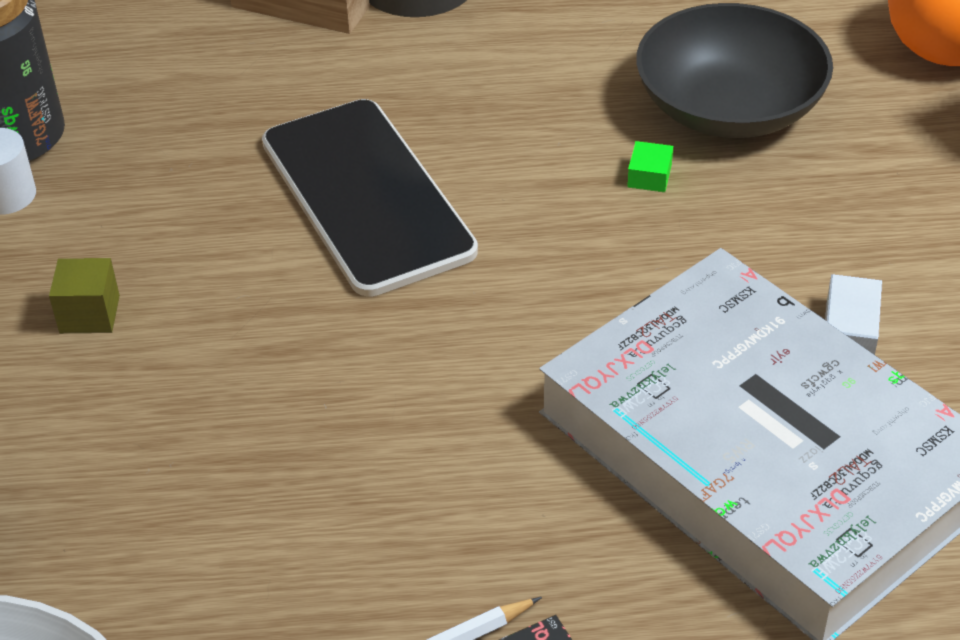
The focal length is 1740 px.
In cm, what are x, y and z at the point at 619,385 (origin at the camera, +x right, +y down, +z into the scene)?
(6.7, 3.1, 83.1)

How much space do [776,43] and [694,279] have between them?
0.23 metres

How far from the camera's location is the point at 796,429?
80.9cm

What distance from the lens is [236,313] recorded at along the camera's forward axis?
0.92m

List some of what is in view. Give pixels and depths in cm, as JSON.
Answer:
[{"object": "phone", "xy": [369, 197], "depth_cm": 96.6}, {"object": "bowl", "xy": [734, 68], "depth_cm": 104.7}]

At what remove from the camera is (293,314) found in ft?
3.00

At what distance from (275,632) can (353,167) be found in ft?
1.01

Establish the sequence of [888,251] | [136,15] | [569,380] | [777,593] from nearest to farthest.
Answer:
1. [777,593]
2. [569,380]
3. [888,251]
4. [136,15]

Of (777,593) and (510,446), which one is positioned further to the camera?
(510,446)

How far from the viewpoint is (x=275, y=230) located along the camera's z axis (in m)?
0.96

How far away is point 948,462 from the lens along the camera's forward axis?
79.4 cm

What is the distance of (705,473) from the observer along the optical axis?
2.599 feet

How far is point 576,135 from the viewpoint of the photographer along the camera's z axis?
3.323 feet

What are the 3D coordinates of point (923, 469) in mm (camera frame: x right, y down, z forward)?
(202, 68, 791)

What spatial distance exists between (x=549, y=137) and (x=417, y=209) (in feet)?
0.34

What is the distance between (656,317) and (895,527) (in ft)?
0.54

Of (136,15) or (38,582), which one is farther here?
(136,15)

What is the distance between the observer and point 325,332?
0.91 meters
